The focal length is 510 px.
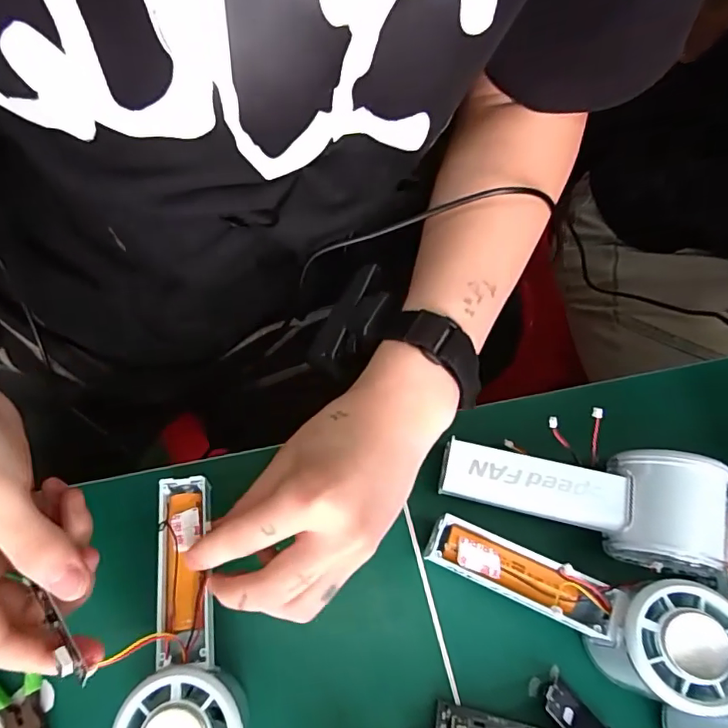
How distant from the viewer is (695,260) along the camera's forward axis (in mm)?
617

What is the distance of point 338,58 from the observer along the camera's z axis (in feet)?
0.77

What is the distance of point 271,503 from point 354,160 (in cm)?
22.0

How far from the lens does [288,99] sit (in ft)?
0.83

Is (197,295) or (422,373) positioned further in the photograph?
(197,295)

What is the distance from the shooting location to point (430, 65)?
0.27 meters

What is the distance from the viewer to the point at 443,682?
0.28 m

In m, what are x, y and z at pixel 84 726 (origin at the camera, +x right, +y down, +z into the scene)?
(-0.154, 0.199, 0.244)

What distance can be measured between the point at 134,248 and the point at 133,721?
0.29 m

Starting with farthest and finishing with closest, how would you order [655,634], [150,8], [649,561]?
1. [649,561]
2. [655,634]
3. [150,8]

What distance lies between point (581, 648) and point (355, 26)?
1.110ft

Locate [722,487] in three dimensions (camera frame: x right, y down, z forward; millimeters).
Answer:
(188, 68, 296)

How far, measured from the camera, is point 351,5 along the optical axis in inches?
8.39

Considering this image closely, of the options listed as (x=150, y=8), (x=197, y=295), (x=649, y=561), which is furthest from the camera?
(x=197, y=295)

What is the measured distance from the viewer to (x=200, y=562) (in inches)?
9.32

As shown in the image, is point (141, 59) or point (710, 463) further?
point (710, 463)

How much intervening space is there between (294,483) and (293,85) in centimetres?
18.5

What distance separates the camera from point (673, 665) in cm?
24.8

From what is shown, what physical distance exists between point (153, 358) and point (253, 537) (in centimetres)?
21.0

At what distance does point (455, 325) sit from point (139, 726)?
0.25 m

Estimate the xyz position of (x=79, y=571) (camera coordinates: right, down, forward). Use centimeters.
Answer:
(-11.9, 8.7, 19.1)

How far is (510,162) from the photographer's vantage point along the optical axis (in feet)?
1.06

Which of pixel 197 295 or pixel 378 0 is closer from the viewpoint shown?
pixel 378 0
